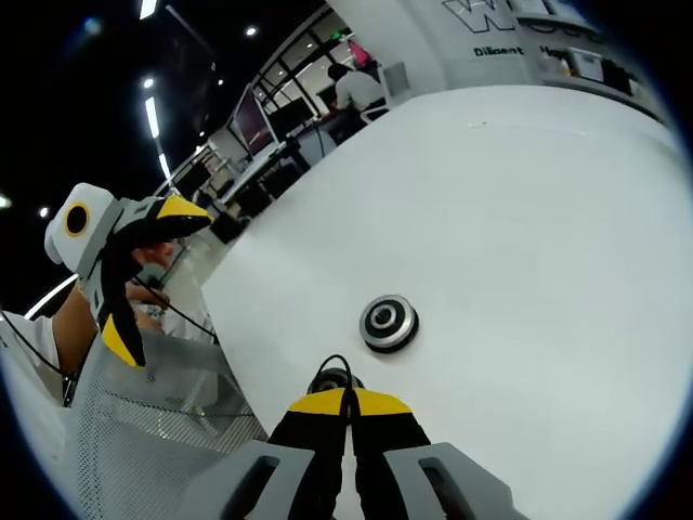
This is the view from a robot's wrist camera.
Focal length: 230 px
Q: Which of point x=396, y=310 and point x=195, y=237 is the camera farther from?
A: point x=195, y=237
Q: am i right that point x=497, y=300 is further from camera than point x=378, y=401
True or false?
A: True.
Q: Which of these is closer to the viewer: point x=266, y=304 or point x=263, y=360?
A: point x=263, y=360
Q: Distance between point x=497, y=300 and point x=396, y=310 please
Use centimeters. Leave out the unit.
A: 7.7
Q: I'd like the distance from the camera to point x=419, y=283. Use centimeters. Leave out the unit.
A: 18.9
